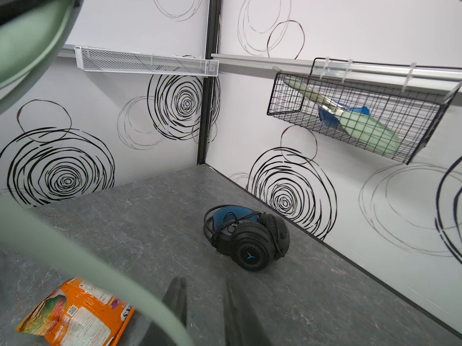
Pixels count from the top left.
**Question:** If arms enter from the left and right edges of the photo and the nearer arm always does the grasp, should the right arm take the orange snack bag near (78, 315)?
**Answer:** No

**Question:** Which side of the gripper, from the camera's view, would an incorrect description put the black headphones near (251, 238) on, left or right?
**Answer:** Left

